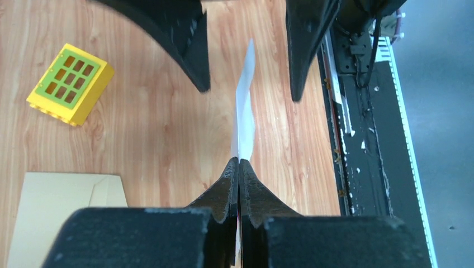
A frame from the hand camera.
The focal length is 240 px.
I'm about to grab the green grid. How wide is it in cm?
5.5cm.
